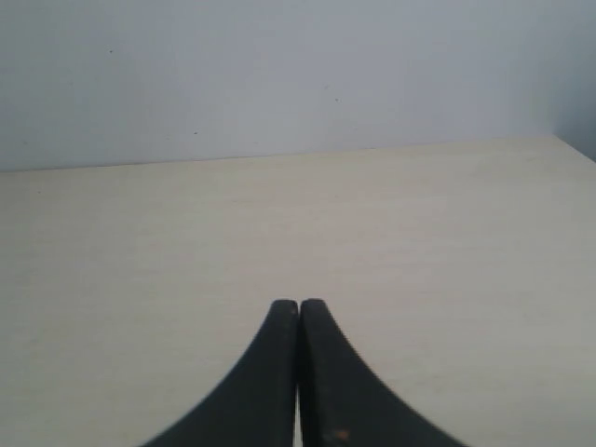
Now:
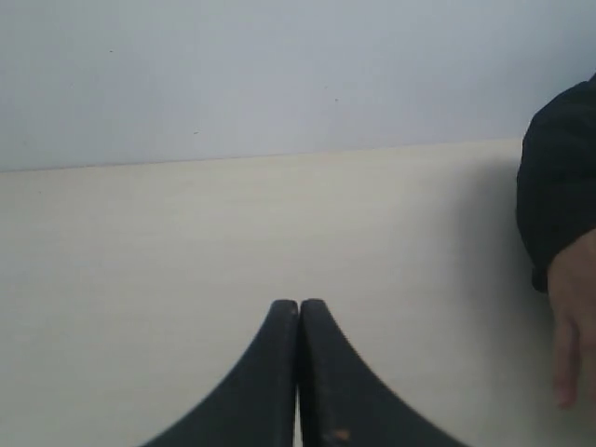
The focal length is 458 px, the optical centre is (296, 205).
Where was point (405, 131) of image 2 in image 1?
[408, 130]
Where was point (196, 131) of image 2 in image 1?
[198, 130]
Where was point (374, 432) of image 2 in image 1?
on the gripper
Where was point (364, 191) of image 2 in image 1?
[367, 190]
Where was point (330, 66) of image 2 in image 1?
[332, 64]
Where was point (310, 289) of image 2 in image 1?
[312, 287]
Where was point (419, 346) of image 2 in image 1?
[421, 346]
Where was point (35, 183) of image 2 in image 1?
[38, 182]
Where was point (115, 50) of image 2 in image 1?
[117, 49]
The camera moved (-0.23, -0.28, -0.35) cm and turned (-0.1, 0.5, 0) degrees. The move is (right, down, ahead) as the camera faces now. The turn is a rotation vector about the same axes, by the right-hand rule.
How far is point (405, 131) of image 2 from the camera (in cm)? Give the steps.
Match in image 1: (408, 130)
Lens distortion: small
Without the rotation = (408, 130) rotated by (0.1, -0.5, 0) degrees = (404, 129)
Disparity in y = 129 − 131 = -2 px, too small to triangulate
Depth by eye ≈ 68.8 cm
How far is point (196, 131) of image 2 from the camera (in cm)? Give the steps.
Match in image 1: (198, 130)
Lens distortion: small
Without the rotation = (198, 130) rotated by (0.1, -0.5, 0) degrees = (194, 129)
Disparity in x = 194 − 196 = -2 px, too small to triangulate
Depth by eye ≈ 67.5 cm
